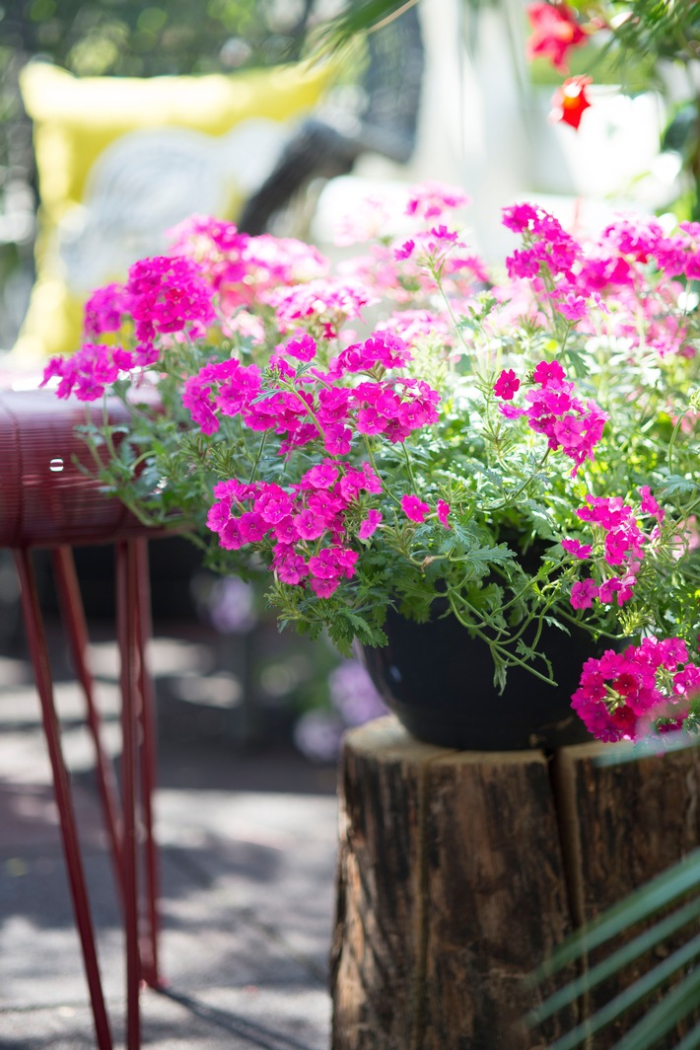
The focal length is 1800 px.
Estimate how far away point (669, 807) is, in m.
1.41
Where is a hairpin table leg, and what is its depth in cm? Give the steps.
Pixel: (148, 768)
Edges: (142, 538), (151, 985)
Apparent span = √((151 − 142)² + (985 − 538)²) = 447 px
Real span ≈ 43.2 cm
Distance from the camera = focal length × real span ÷ apparent span = 1800 × 43.2 ÷ 447 = 174.0 cm
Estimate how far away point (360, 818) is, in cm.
145.2
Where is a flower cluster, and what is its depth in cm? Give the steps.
Pixel: (614, 547)
Edges: (589, 608), (642, 486)
Apparent span = √((642 − 589)² + (608 − 486)²) = 133 px
Real span ≈ 9.0 cm
Distance from the camera = focal length × real span ÷ apparent span = 1800 × 9.0 ÷ 133 = 121.8 cm
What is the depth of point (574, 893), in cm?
139.6
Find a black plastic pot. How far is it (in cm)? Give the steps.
Pixel: (467, 689)
Edges: (367, 666), (585, 726)
Apparent span = √((585 − 367)² + (726 − 666)²) = 226 px
Real span ≈ 17.3 cm
Distance from the camera = focal length × real span ÷ apparent span = 1800 × 17.3 ÷ 226 = 137.8 cm
